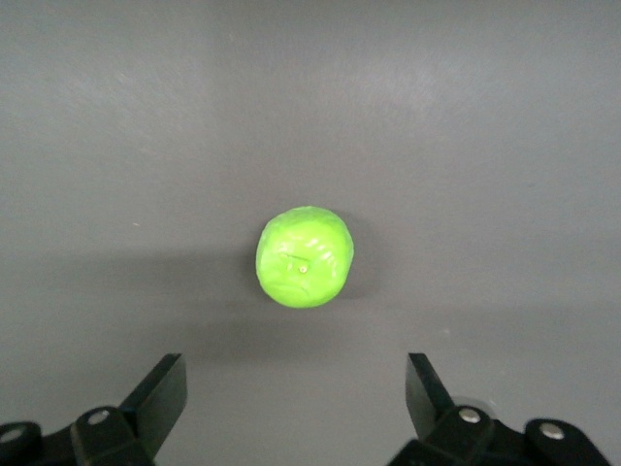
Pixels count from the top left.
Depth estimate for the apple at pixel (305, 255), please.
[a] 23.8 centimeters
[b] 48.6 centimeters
a
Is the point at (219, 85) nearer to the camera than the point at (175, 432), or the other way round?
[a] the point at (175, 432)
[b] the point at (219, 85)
b
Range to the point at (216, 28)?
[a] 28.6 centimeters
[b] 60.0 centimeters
a
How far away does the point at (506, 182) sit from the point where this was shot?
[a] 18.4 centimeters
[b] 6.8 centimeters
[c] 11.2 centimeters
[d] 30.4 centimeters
d
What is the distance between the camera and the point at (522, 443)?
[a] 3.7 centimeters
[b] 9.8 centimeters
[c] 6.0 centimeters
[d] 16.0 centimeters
b
